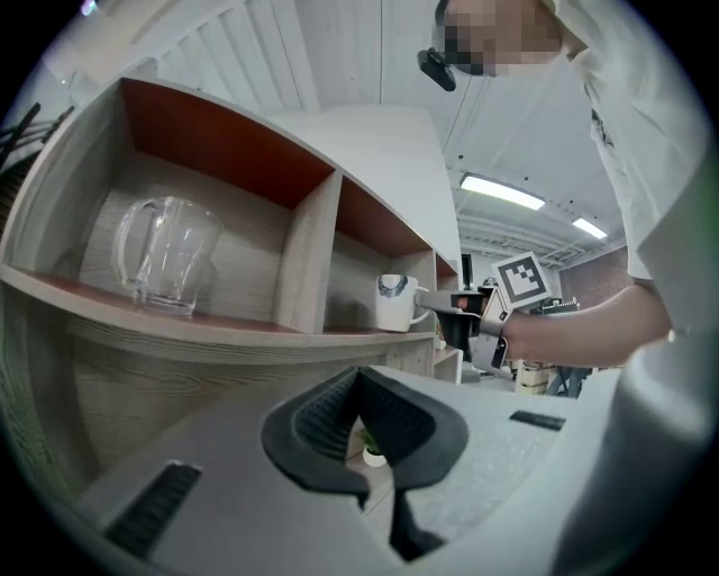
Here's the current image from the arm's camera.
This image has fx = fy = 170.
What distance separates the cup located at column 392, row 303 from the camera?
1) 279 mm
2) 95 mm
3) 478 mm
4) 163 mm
1
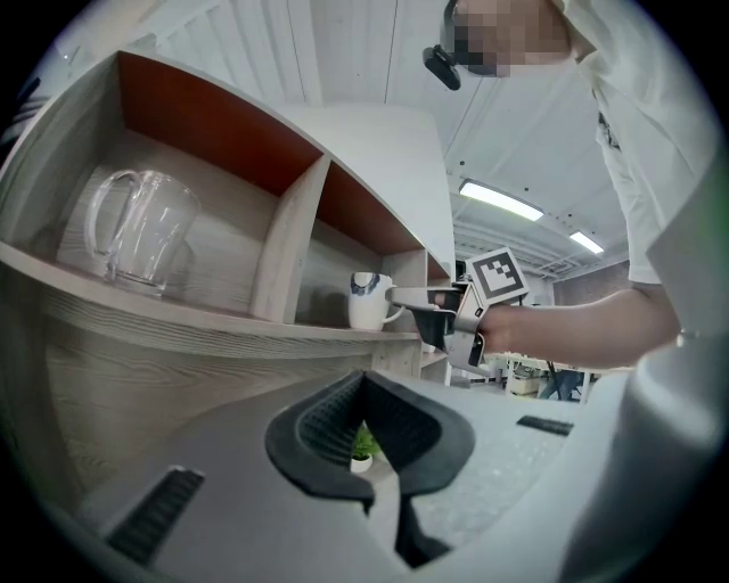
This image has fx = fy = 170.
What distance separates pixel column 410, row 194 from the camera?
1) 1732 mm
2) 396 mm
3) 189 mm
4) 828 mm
4
